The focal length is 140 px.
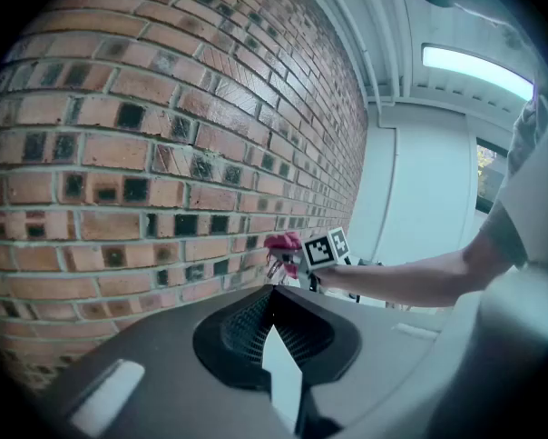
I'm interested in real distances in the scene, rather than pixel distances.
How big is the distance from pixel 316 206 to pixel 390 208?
3.994 ft

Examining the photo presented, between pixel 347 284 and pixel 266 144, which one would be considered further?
pixel 266 144

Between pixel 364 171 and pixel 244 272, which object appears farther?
pixel 364 171

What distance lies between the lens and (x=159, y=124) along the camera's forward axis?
0.16 m

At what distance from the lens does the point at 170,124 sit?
6.80 inches

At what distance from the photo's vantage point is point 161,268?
22.4 cm

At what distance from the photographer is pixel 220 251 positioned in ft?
1.07

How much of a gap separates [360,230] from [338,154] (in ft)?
3.44

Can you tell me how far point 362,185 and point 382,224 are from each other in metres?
0.50

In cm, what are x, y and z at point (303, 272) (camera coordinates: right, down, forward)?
(6.7, 11.9, 29.4)

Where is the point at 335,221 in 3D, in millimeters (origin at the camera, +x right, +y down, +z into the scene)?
(477, 13, 1016)

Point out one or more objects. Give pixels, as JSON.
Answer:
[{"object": "small chrome faucet", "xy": [271, 267]}]

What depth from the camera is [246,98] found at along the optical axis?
25.7cm

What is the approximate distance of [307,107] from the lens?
1.392 feet

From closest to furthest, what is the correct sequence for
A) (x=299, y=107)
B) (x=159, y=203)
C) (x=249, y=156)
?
1. (x=159, y=203)
2. (x=249, y=156)
3. (x=299, y=107)

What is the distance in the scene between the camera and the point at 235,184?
310 mm

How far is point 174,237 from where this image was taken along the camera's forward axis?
234 millimetres

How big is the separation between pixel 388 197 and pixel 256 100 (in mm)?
1651
